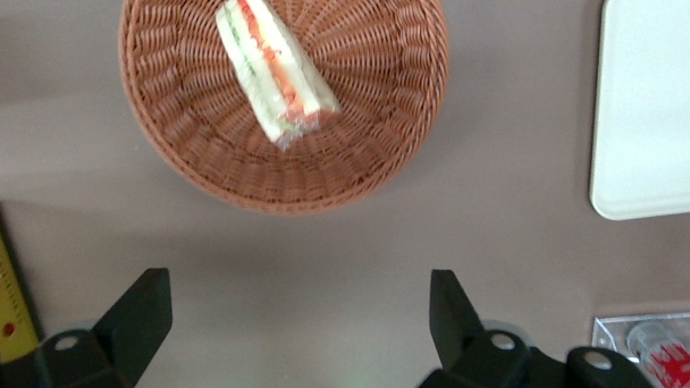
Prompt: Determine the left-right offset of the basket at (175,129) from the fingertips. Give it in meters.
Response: left 0.143 m

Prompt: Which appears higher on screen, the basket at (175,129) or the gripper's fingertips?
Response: the basket at (175,129)

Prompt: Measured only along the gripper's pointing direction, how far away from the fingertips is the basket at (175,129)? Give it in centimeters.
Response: 27.0 cm

